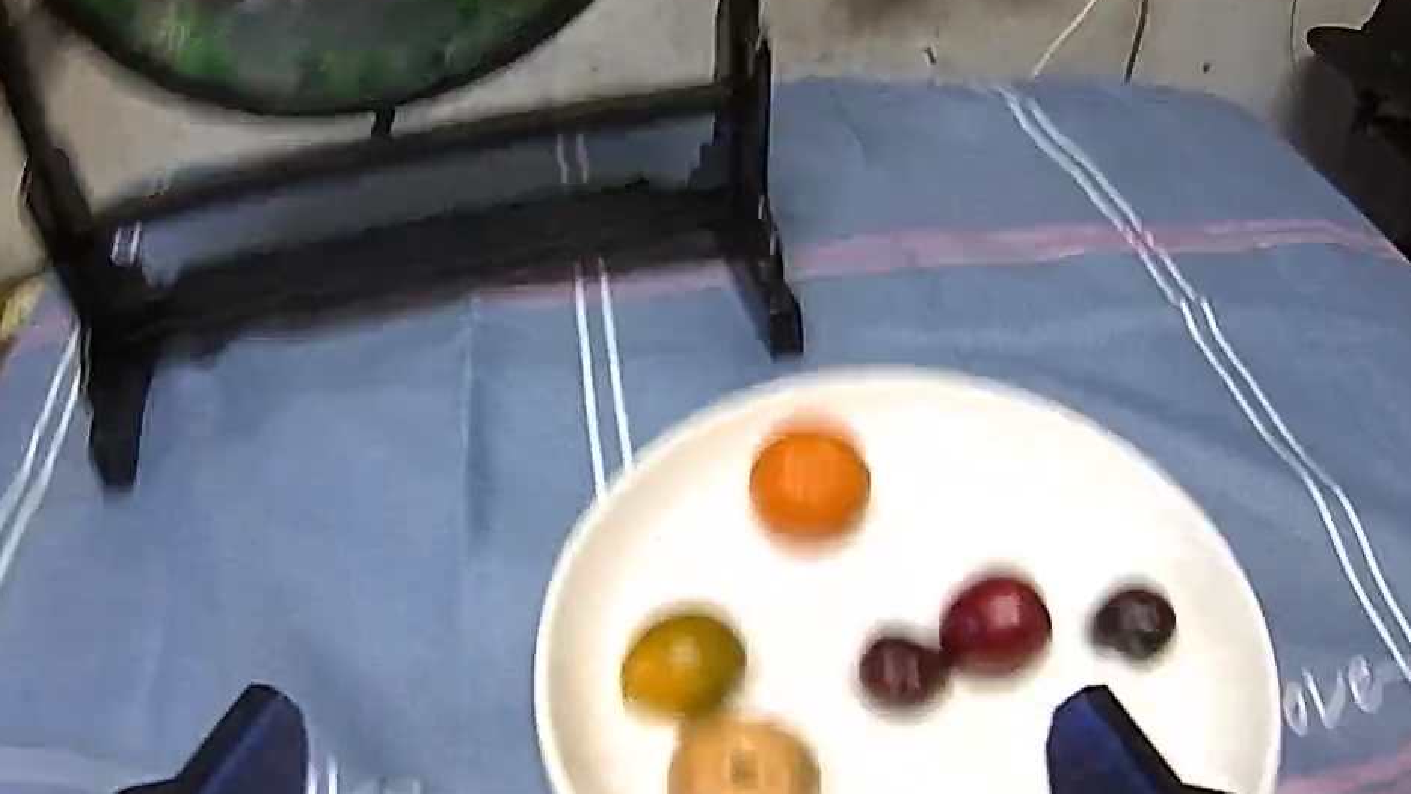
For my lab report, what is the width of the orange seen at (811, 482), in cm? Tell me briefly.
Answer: In reality, the orange seen at (811, 482) is 4.4 cm wide.
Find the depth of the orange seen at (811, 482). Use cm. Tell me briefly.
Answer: The distance between the lens and the orange seen at (811, 482) is 33.3 cm.
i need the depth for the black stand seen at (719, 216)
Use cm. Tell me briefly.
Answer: Along the camera's viewing axis, the black stand seen at (719, 216) is 46.7 cm out.
